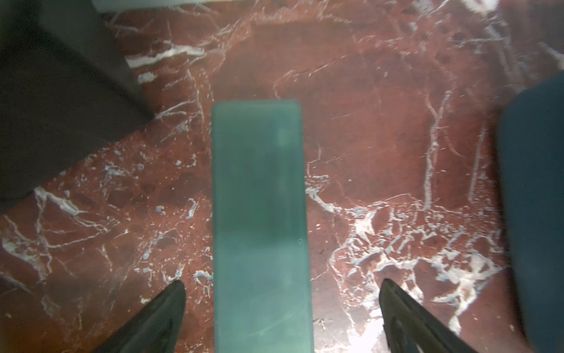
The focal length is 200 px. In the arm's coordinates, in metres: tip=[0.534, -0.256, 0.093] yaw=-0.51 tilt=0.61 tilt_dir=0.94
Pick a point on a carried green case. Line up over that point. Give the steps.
Carried green case: pixel (261, 255)
Spot straight below the gripper: (276, 260)
Offset right in the picture ≈ -0.010 m
Offset up in the picture ≈ 0.004 m
Picture right, in the arm's axes = (cos(yaw), sin(yaw)) = (cos(-0.51), sin(-0.51)) = (0.873, -0.488)
Picture up, in the arm's axes = (-sin(yaw), cos(yaw)) = (0.488, 0.873)
Move = offset right × picture right + offset up × picture up = -0.010 × (0.873, -0.488) + 0.004 × (0.488, 0.873) = (-0.007, 0.008) m
New position = tip + move = (0.534, -0.256) + (-0.007, 0.008) = (0.527, -0.248) m
Length of the move = √((-0.007)² + 0.008²) = 0.011 m
Lined up before the move (within 0.02 m)? 0.011 < 0.02, so yes
